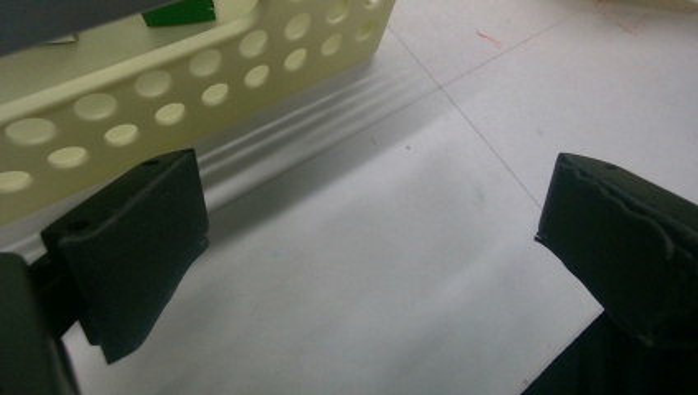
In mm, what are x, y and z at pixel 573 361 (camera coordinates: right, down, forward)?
(77, 56, 122)

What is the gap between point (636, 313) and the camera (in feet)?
0.214

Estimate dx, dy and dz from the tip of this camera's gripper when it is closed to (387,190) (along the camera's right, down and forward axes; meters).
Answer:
(0.010, 0.002, 0.028)

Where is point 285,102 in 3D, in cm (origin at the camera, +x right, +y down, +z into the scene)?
(-2.5, -3.8, 14.3)

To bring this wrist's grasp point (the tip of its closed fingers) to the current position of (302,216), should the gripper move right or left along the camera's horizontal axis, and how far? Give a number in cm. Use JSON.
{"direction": "left", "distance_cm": 2.1}

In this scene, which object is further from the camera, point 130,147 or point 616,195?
point 130,147

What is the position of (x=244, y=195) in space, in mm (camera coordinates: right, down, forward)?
(-37, -1, 127)

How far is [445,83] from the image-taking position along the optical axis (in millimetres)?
158

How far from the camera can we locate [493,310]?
0.411 ft

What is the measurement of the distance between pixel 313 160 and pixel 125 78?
0.065m

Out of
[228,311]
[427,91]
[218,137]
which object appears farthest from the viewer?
[427,91]

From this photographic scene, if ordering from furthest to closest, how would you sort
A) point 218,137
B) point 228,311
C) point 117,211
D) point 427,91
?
1. point 427,91
2. point 218,137
3. point 228,311
4. point 117,211

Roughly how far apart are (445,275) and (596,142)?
0.320 ft

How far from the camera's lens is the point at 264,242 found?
122mm

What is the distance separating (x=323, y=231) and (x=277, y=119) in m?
0.048

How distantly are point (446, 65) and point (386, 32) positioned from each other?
0.104 feet

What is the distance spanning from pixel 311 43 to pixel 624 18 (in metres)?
0.179

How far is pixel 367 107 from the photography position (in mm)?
147

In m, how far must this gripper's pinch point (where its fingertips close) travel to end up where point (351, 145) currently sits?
0.036

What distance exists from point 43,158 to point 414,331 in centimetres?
12.1

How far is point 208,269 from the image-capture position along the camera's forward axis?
117 millimetres

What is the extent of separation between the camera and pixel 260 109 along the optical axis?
0.455 feet

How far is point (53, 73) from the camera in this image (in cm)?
13.2

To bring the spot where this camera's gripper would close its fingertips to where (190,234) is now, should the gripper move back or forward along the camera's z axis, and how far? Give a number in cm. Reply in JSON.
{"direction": "back", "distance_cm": 2.8}

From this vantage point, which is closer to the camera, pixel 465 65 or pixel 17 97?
pixel 17 97

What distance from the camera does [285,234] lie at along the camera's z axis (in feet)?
0.408
